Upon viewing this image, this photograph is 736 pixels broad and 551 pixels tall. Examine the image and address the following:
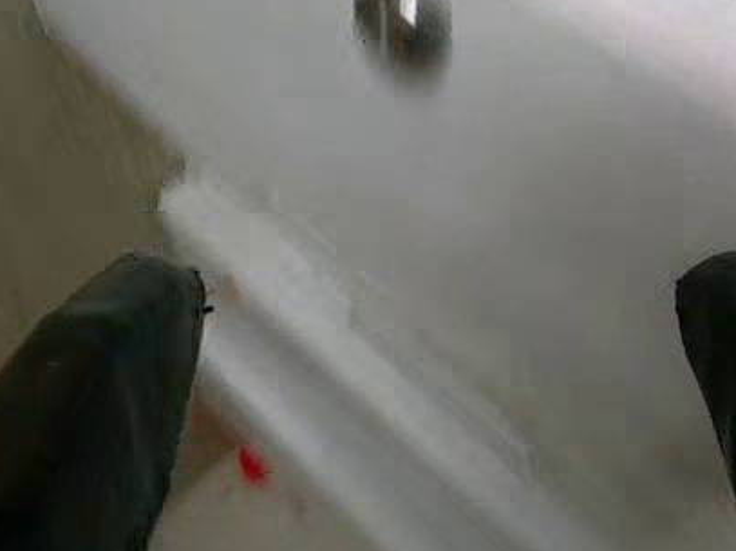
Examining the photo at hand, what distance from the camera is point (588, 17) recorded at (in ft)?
0.34

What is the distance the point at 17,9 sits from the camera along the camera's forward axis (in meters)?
0.30

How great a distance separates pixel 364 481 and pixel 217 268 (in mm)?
181

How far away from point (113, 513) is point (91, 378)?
15 millimetres

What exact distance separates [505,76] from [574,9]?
18 mm

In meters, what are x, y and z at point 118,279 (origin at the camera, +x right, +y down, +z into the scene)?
(-0.029, 0.000, 0.086)

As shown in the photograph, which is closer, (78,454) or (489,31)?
(78,454)

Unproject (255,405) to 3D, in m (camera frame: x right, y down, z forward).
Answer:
(-0.083, 0.096, 0.553)

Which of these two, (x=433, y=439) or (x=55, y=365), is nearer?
(x=55, y=365)

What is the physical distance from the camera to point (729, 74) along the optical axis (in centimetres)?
9.5

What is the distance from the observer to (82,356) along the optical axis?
0.226ft

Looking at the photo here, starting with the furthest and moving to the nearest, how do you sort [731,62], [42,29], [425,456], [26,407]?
1. [425,456]
2. [42,29]
3. [731,62]
4. [26,407]

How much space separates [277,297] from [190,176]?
0.10m

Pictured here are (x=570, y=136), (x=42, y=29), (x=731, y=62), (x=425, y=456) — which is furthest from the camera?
(x=425, y=456)

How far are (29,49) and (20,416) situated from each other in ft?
1.00

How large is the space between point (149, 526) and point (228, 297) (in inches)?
15.29

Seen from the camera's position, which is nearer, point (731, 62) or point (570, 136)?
point (731, 62)

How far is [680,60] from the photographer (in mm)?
97

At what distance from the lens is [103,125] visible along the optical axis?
0.38 metres

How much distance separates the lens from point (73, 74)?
0.35 m

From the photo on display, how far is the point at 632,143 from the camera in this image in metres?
0.11

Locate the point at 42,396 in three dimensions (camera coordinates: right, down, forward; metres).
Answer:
(-0.028, 0.010, 0.064)

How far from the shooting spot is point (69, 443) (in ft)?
0.20
